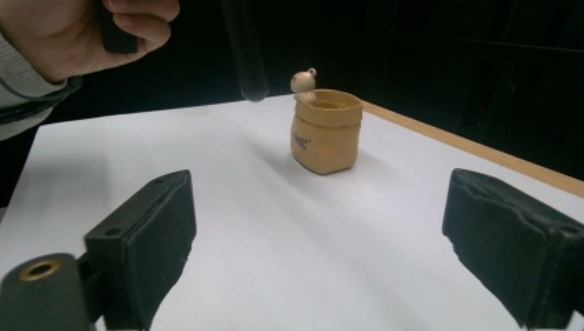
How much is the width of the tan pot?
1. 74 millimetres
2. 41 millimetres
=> 1. 74 millimetres
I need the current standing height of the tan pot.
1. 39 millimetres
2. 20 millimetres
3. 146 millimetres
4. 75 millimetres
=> 4. 75 millimetres
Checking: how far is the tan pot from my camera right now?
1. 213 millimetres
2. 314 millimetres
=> 2. 314 millimetres
